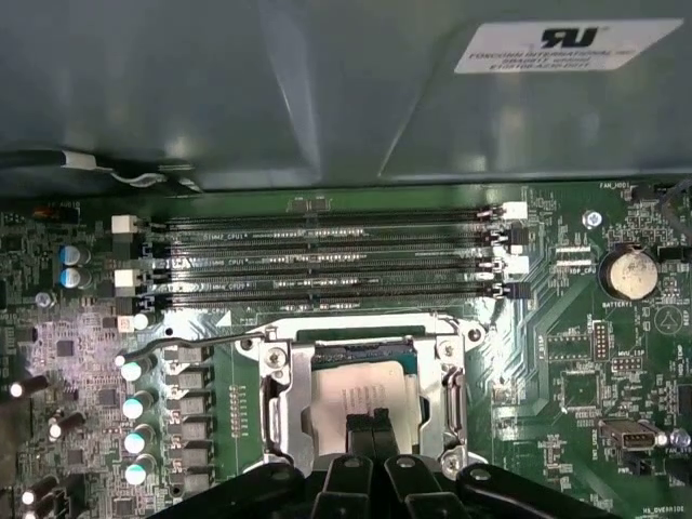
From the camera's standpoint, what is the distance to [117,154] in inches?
5.25

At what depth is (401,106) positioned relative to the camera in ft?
0.310

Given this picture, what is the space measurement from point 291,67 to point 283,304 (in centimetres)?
11.3

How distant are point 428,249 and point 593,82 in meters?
0.098

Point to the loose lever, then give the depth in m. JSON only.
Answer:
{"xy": [184, 343], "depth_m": 0.172}

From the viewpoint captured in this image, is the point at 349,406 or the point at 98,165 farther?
the point at 349,406

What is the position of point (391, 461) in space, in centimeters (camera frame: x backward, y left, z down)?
(-11.6, -1.3, 5.4)

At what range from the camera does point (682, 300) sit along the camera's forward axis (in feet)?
0.596

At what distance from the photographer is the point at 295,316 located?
6.96 inches

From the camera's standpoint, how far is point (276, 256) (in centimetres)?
17.6

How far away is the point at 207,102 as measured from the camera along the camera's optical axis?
0.093m

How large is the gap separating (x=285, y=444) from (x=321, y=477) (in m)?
0.061

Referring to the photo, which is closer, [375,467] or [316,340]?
[375,467]

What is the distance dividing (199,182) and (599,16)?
0.146 meters

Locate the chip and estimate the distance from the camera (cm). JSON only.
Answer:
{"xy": [344, 387], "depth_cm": 16.9}

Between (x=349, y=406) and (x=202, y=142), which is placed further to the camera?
(x=349, y=406)

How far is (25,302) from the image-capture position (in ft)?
0.572

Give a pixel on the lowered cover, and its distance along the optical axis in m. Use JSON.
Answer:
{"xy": [282, 402], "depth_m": 0.164}

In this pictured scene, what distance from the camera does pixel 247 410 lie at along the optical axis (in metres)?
0.177

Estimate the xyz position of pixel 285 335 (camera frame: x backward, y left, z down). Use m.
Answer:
(-0.175, 0.024, 0.029)
